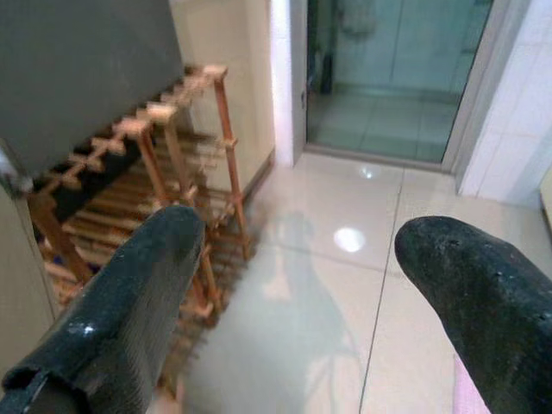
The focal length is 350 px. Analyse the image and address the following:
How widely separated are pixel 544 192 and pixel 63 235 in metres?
1.33

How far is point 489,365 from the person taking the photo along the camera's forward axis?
0.231ft

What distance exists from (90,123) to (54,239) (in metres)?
0.18

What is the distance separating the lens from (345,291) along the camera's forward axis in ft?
3.21

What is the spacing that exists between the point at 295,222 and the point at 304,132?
0.46 metres

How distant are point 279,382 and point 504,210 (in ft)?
3.08

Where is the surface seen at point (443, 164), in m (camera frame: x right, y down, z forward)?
(0.646, -0.150, 1.336)

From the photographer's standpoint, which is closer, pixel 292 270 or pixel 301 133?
pixel 292 270

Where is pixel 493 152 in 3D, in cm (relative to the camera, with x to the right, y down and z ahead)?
(72.1, -16.9, 114.7)

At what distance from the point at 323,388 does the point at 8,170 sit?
0.75m

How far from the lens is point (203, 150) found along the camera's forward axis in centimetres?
83.2

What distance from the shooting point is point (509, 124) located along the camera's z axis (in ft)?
3.55

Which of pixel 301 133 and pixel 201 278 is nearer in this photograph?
pixel 201 278

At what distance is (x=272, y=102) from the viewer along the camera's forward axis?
1.28 metres

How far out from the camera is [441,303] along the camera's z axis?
8.5 centimetres

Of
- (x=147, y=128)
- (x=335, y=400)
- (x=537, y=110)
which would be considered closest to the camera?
(x=147, y=128)

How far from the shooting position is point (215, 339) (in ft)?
2.94

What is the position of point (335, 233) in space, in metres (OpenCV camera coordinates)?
(0.191, 0.097, 1.128)

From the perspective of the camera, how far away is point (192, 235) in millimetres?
93

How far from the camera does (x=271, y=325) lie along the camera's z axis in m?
0.92

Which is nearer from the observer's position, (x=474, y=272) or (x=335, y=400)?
(x=474, y=272)

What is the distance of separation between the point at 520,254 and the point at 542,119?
1.25 meters

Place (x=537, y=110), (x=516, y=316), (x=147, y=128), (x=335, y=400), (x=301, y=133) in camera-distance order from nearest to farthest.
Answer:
(x=516, y=316)
(x=147, y=128)
(x=335, y=400)
(x=537, y=110)
(x=301, y=133)
